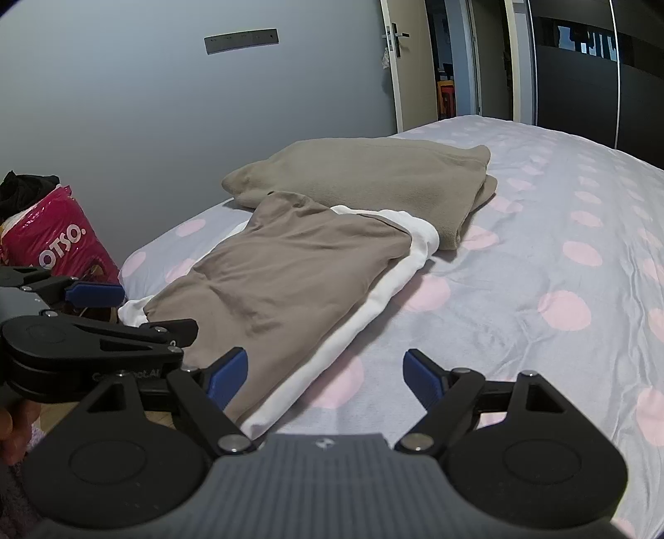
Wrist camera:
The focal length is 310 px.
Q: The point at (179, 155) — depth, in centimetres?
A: 129.3 centimetres.
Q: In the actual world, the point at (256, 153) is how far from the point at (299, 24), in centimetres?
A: 83.4 centimetres.
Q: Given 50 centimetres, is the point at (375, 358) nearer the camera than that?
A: Yes.
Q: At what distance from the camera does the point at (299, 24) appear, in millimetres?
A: 1325 millimetres.
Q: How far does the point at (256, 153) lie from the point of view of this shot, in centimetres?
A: 155.9 centimetres.
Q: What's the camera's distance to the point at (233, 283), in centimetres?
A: 32.1 centimetres.
